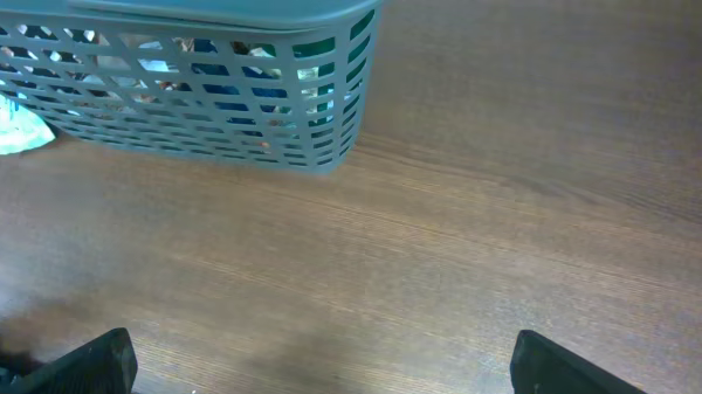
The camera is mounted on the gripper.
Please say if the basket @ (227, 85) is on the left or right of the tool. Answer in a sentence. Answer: Horizontally, the basket @ (227, 85) is offset from the gripper to the left.
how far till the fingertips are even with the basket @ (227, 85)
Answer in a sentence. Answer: In the pointing direction, the distance still to close between the jaws and the basket @ (227, 85) is 21.7 cm.
